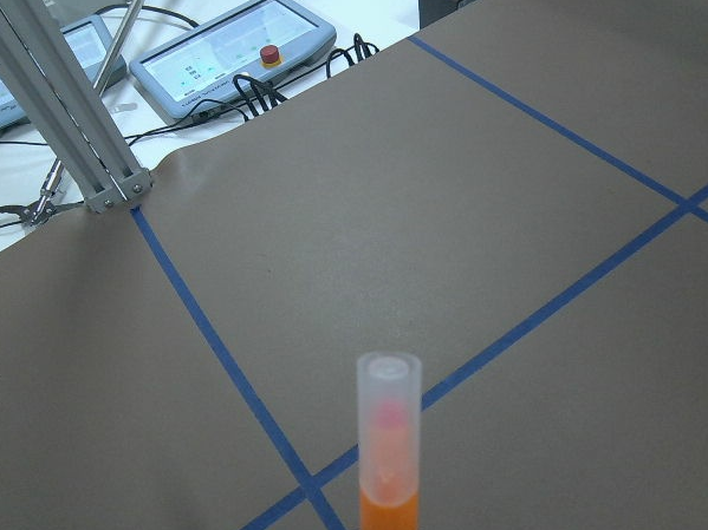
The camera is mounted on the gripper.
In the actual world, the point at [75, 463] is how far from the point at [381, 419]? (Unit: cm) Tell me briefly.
Close to 34.9cm.
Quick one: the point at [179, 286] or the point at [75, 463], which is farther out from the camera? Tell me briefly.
The point at [179, 286], I'd say.
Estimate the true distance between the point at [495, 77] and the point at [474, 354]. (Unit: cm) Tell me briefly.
Best guess: 35.6cm.
